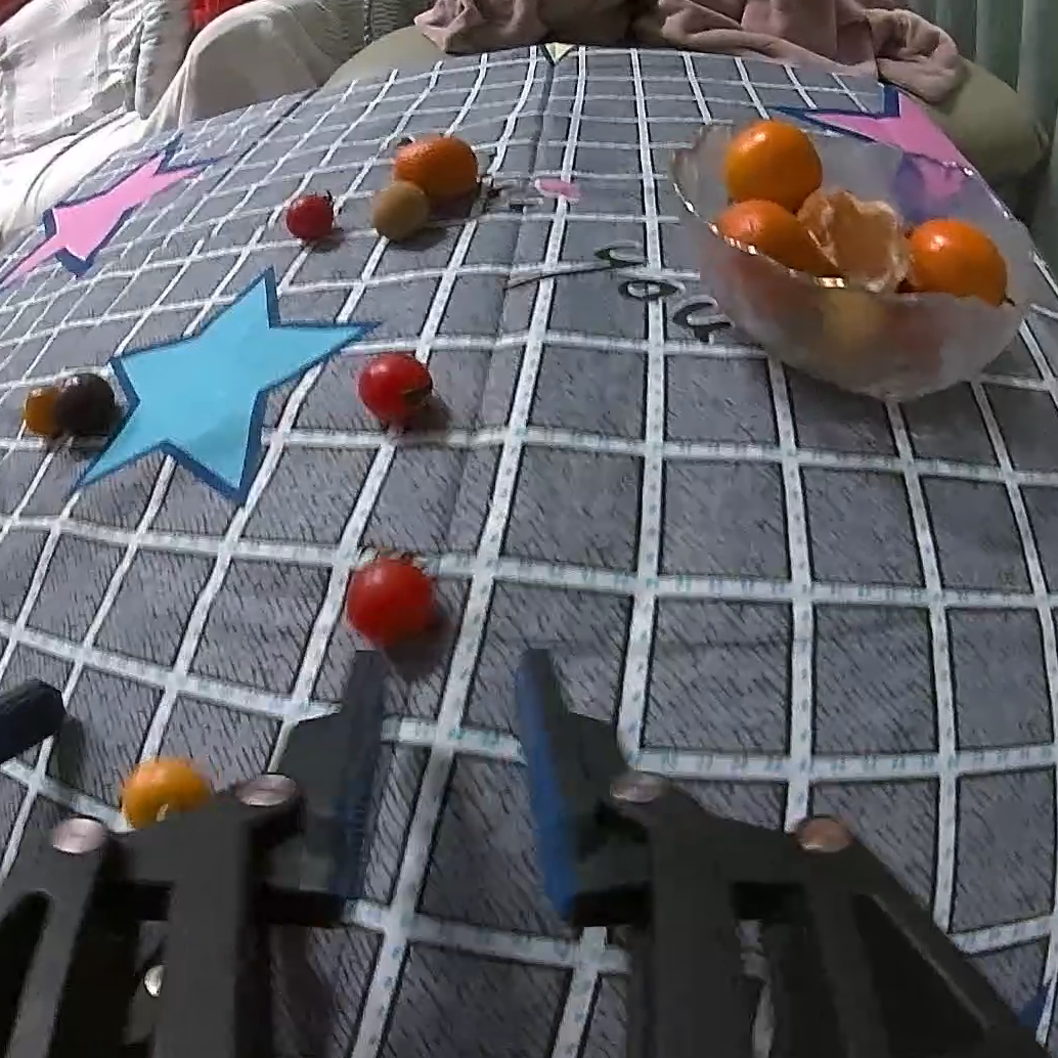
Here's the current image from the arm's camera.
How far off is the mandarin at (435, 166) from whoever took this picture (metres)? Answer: It's roughly 0.25 metres from the lens.
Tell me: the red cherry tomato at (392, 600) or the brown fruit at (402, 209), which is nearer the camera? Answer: Going with the red cherry tomato.
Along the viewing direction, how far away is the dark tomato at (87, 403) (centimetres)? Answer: The dark tomato at (87, 403) sits about 22 centimetres away.
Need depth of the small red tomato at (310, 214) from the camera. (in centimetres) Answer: Roughly 27 centimetres from the viewpoint.
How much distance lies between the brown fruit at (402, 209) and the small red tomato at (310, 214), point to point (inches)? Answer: Roughly 2 inches.
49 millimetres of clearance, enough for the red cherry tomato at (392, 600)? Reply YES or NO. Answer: YES
